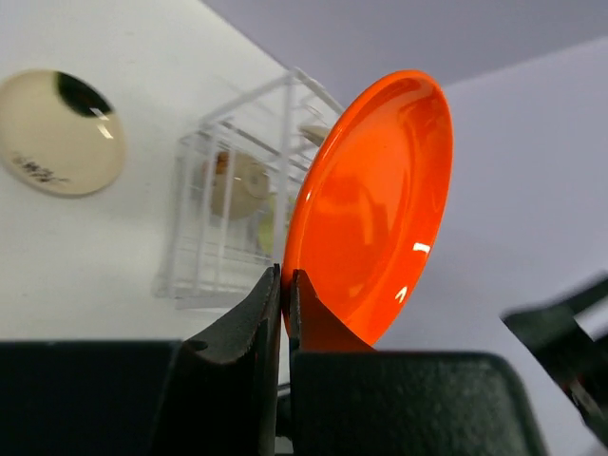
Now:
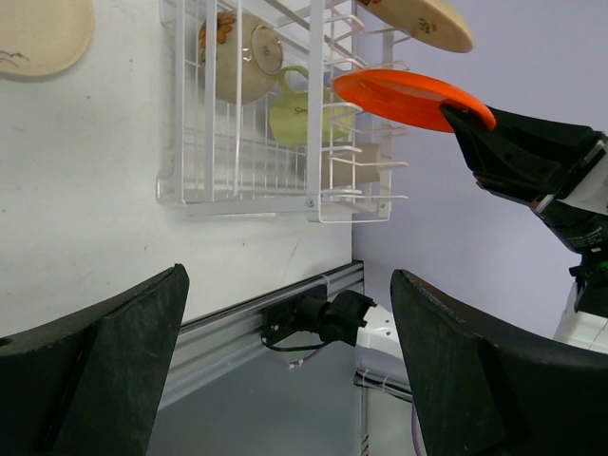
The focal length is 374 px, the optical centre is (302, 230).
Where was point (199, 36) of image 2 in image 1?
[204, 168]
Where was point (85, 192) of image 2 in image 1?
[94, 284]
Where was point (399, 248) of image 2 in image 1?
hidden
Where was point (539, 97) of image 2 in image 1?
[493, 220]
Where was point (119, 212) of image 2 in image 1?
[118, 303]
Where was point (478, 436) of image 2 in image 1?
on the gripper
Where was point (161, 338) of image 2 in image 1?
on the gripper
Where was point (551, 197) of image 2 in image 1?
moved
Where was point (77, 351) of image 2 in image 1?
on the gripper
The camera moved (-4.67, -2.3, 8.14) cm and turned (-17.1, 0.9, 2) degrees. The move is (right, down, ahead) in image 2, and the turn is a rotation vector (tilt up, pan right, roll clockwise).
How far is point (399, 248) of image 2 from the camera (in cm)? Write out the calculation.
Same point in image 1: hidden, so can't triangulate
Depth by eye: about 90.5 cm
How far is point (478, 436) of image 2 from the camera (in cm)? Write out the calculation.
Same point in image 1: it moves with the camera, so can't triangulate
Depth by eye: about 7.6 cm
